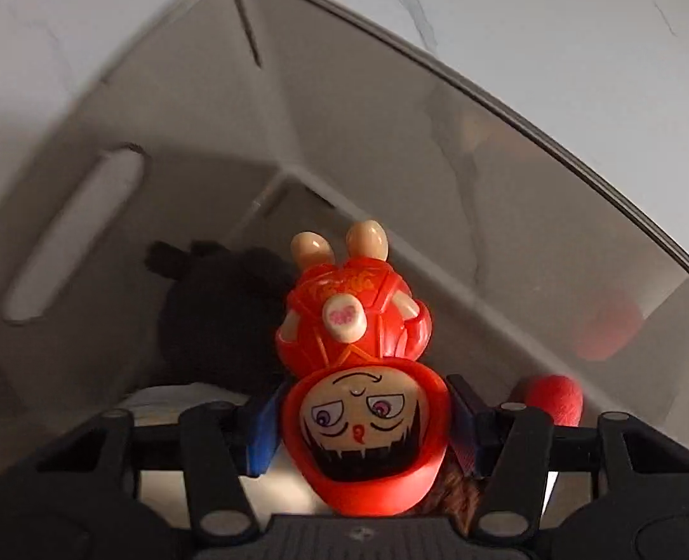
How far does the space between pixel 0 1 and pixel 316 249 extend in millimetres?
429

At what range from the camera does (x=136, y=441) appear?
8.1cm

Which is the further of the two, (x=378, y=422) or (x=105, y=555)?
(x=378, y=422)

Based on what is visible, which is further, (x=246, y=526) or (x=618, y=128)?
(x=618, y=128)

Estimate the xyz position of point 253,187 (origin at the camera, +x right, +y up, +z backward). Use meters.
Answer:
(-0.048, 0.048, -0.242)

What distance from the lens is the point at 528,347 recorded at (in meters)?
0.226

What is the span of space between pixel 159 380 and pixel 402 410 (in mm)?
161

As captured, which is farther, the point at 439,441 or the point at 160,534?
the point at 439,441

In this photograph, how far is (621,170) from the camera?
0.807 feet

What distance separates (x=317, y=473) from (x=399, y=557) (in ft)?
0.198

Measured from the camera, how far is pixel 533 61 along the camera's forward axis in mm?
260

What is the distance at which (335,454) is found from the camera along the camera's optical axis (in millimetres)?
106

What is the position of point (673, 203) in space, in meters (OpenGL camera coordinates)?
(0.207, 0.048, -0.242)

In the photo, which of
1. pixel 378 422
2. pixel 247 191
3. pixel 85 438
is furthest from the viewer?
pixel 247 191

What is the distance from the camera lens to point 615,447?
72 mm

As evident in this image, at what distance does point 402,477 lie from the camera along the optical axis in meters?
0.105

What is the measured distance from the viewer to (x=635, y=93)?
0.840 feet

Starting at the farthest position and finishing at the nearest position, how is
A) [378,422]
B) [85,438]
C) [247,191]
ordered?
1. [247,191]
2. [378,422]
3. [85,438]

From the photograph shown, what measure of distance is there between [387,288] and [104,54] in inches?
10.92

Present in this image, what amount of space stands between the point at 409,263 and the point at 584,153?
13.0cm

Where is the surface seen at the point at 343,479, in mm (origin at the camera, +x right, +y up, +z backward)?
(-1, -48, -107)

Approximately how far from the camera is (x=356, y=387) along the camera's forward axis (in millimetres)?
114

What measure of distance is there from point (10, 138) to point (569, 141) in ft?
1.217
